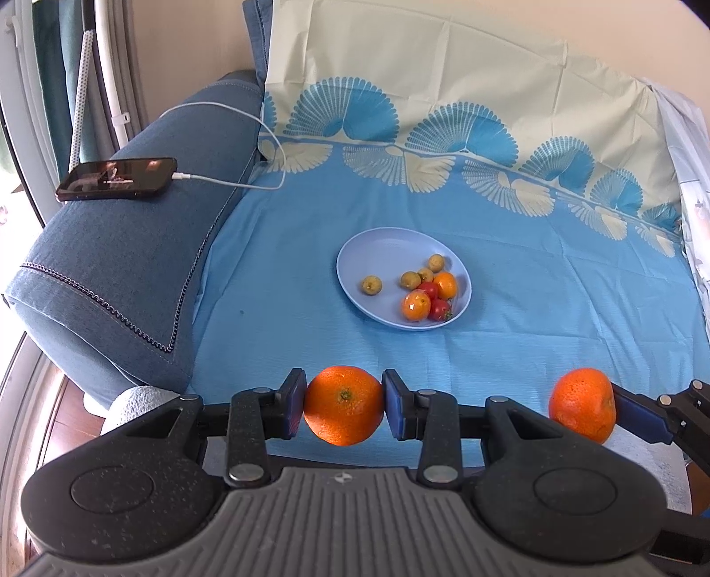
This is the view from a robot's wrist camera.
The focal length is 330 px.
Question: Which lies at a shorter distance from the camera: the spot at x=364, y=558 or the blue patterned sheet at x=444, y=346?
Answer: the spot at x=364, y=558

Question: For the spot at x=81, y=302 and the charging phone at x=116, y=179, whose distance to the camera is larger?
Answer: the charging phone at x=116, y=179

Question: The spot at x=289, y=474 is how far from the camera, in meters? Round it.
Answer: 0.06 m

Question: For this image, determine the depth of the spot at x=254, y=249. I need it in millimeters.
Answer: 481 mm

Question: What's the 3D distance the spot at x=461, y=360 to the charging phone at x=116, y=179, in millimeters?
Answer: 477 mm

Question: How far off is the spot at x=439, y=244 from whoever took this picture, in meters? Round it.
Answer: 0.50 m

